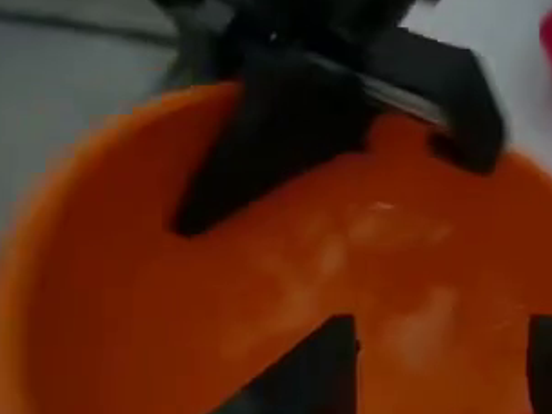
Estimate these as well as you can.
Input: need distance the surface at column 282, row 367 to the surface at column 500, row 102
Report lengths in inches.
Output: Approximately 19.9 in.
Input: Estimate the real-world distance between the surface at column 249, row 184 and the surface at column 398, row 318. Report lengths in inches.
Output: Approximately 3.2 in.
Input: Where along the depth axis is the surface at column 307, row 84, counting from the camera (inches)?
Output: Approximately 8.0 in.
Input: What's the spatial distance between the surface at column 307, row 84 and the surface at column 394, row 133 (inches)?
Output: Approximately 1.7 in.
Input: Depth estimate for the surface at column 13, row 149, please. Report lengths in inches.
Output: Approximately 83.9 in.
Input: For this image, is the surface at column 282, row 367 less than 7 in away from the camera? (yes/no)
Output: Yes.
